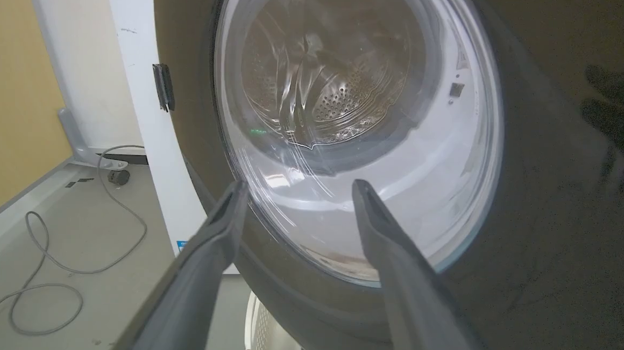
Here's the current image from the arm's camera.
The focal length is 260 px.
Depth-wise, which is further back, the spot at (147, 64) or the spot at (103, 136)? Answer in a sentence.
Depth comparison of the spot at (147, 64) and the spot at (103, 136): the farther is the spot at (103, 136).
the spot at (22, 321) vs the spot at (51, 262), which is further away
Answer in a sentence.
Of the spot at (22, 321) and the spot at (51, 262), the one farther from the camera is the spot at (51, 262).
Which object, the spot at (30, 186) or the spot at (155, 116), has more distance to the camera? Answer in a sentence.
Checking the spot at (30, 186) against the spot at (155, 116), the farther from the camera turns out to be the spot at (30, 186).
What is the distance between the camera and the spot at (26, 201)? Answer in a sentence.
From the look of it, the spot at (26, 201) is 0.743 m from the camera.
